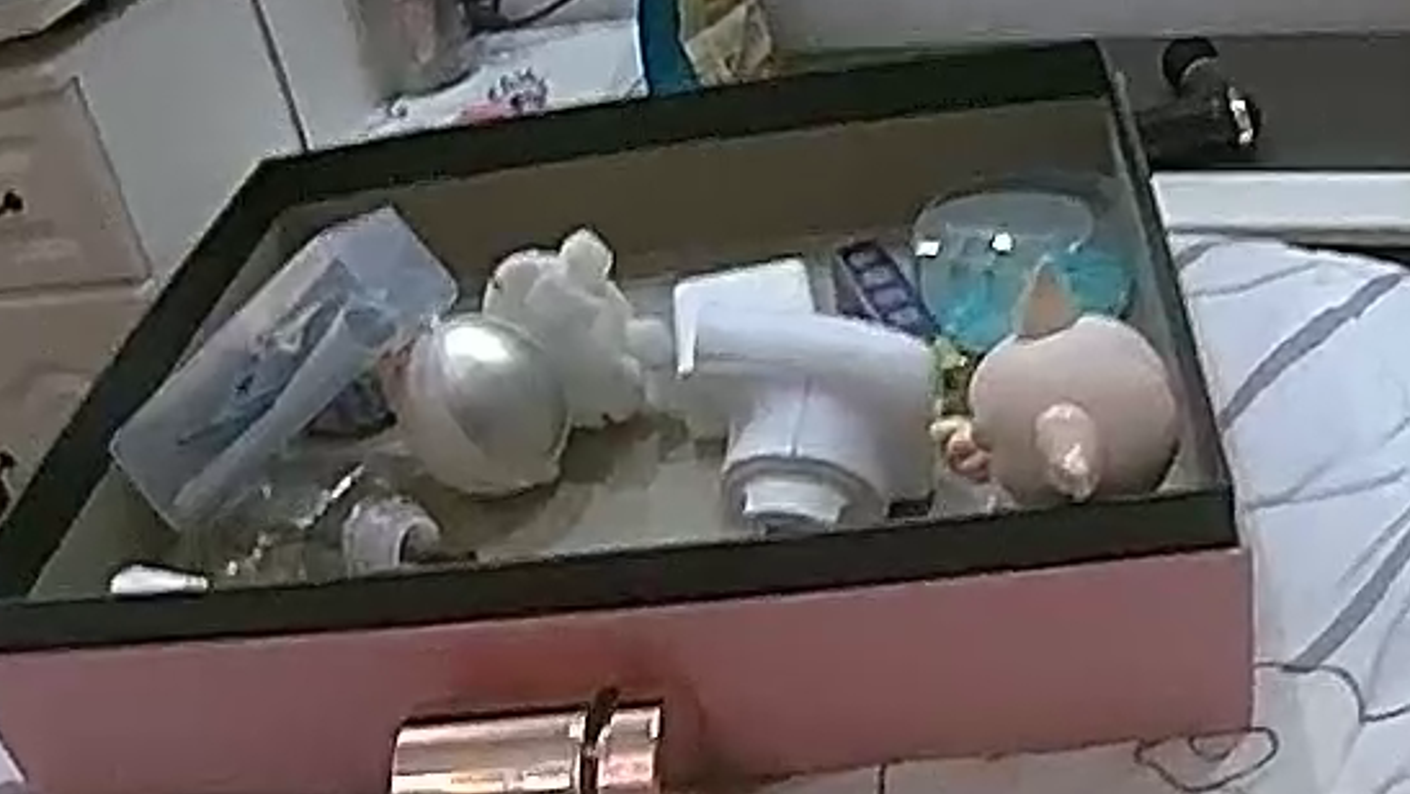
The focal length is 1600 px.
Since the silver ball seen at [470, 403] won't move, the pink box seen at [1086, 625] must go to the left in the image to meet it.
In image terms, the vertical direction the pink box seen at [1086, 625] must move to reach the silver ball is up.
